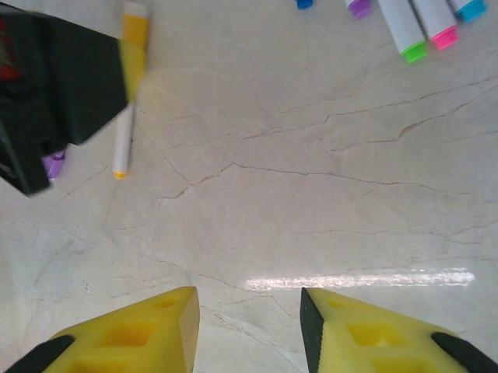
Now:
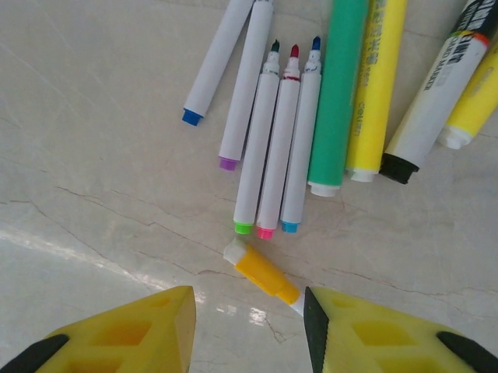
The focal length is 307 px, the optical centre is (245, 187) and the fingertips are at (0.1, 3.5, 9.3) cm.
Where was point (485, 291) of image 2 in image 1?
out of view
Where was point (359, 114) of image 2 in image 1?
out of view
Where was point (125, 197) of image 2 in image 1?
[293, 111]
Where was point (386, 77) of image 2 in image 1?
out of view
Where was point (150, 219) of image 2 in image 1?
[324, 115]
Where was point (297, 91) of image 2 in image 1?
out of view
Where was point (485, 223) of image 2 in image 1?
out of view
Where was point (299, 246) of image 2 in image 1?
out of view
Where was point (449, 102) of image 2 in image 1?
out of view
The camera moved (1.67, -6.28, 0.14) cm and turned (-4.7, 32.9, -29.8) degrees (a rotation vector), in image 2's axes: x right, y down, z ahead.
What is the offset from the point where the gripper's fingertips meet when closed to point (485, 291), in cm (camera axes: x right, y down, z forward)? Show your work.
Same point in image 1: out of view, so can't triangulate
Depth by eye ≈ 15.7 cm
Right of the camera ≈ 12.5 cm
Down from the camera ≈ 5.4 cm
Offset = (right, down, depth) − fingertips = (12.5, 5.4, 15.7) − (0.1, 3.5, 9.3) = (12.4, 1.9, 6.4) cm
Is that point where the fingertips would close? no
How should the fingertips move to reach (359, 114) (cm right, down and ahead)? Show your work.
Same point in image 1: out of view, so can't triangulate
Depth by eye ≈ 13.1 cm
Right of the camera = (x − centre x) × depth / focal length = (359 − 245) × 13.1 / 307 = 4.9 cm
Down from the camera = (y − centre y) × depth / focal length = (114 − 187) × 13.1 / 307 = -3.1 cm
Offset = (right, down, depth) − fingertips = (4.9, -3.1, 13.1) − (0.1, 3.5, 9.3) = (4.8, -6.6, 3.8) cm
Is that point where the fingertips would close? no
